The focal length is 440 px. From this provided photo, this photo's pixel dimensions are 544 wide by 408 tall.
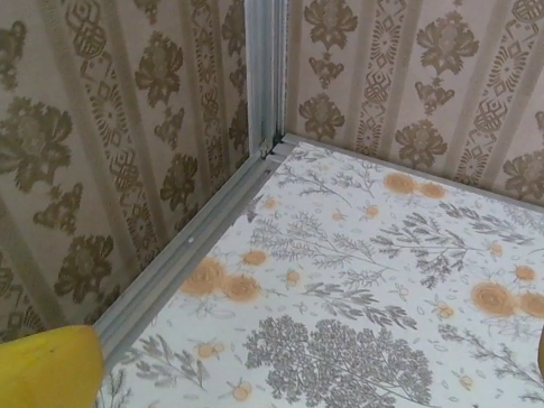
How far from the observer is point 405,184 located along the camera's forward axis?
0.533m

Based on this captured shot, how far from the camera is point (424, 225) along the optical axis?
479 mm

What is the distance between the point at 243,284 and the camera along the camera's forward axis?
42.5cm

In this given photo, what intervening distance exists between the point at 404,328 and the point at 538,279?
16.1 centimetres

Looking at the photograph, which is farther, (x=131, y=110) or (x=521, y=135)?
(x=521, y=135)

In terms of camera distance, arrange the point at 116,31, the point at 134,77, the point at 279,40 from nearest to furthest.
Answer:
the point at 116,31
the point at 134,77
the point at 279,40

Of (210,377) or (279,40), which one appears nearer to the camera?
(210,377)

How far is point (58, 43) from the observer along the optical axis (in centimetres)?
31.6

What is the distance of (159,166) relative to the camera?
0.468 m

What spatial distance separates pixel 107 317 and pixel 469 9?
0.472 meters

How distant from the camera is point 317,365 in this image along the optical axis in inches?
14.27

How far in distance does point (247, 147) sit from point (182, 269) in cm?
25.1

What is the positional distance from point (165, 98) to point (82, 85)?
0.104m

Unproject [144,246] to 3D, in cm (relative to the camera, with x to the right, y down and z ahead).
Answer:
(-13.8, 4.5, 48.9)

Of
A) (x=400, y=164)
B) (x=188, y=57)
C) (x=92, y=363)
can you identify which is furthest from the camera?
(x=400, y=164)

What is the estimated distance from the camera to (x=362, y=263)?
43.9 cm

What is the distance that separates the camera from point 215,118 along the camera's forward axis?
0.537 m

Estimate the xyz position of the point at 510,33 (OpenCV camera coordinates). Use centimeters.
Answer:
(25.3, -18.1, 43.3)

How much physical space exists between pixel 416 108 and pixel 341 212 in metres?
0.171

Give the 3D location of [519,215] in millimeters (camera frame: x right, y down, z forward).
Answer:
(292, 14, 492)

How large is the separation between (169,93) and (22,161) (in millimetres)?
163

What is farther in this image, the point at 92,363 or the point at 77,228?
the point at 77,228

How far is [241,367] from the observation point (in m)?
0.364
